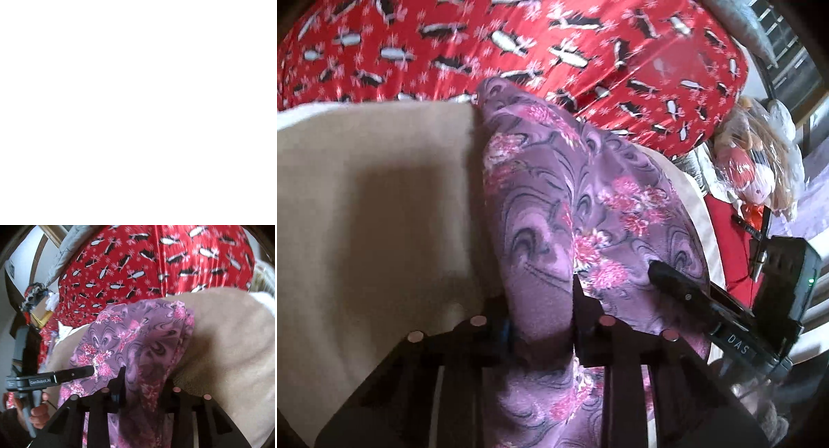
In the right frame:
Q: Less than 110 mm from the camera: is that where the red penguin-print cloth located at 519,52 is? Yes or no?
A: no
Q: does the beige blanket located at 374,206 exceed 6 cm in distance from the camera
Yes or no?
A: yes
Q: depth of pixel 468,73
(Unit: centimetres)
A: It's 21.0 cm away.
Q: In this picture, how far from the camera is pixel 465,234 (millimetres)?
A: Pixel 465,234 sits about 133 mm away.
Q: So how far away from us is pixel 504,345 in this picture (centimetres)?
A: 7.2 cm from the camera.
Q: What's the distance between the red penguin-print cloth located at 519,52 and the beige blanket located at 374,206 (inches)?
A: They're about 9.1 in apart.
